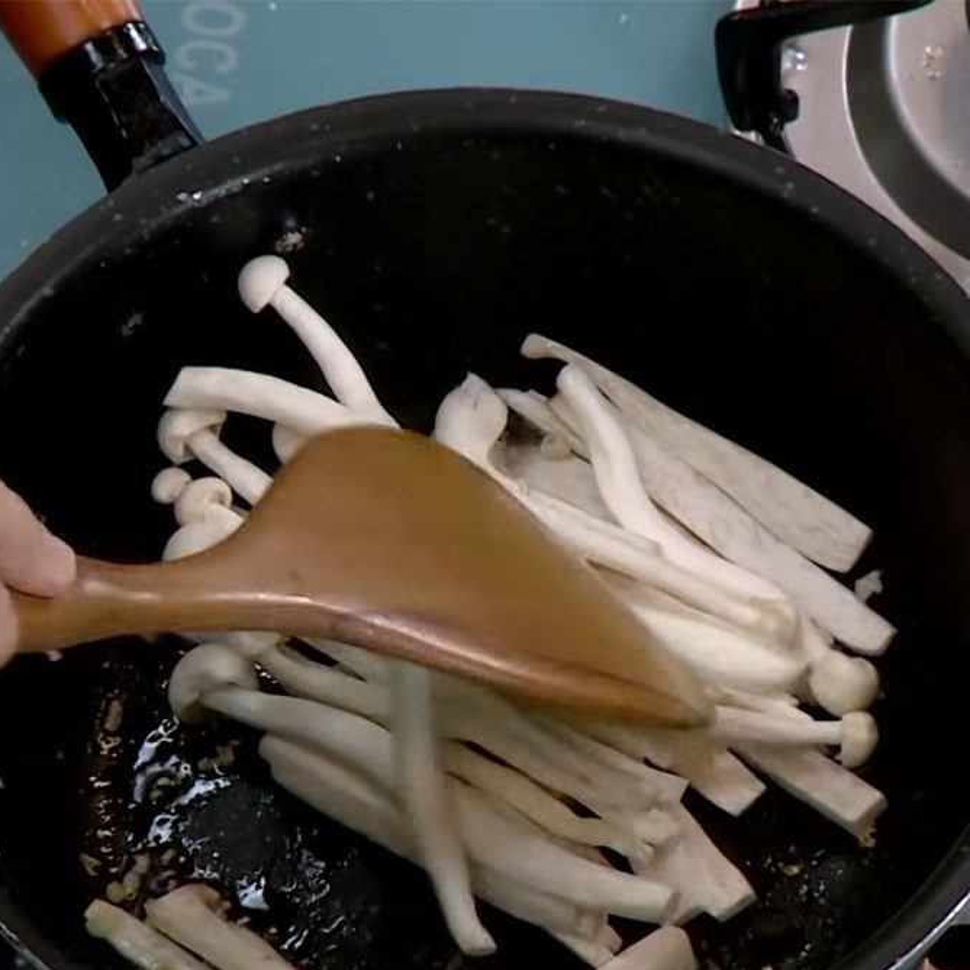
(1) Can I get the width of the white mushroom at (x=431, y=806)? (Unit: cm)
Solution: 1.1 centimetres
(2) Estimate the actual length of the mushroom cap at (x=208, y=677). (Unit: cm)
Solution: 2.3 centimetres
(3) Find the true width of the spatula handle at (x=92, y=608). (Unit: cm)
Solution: 1.8 centimetres
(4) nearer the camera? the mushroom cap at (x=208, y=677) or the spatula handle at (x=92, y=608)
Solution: the spatula handle
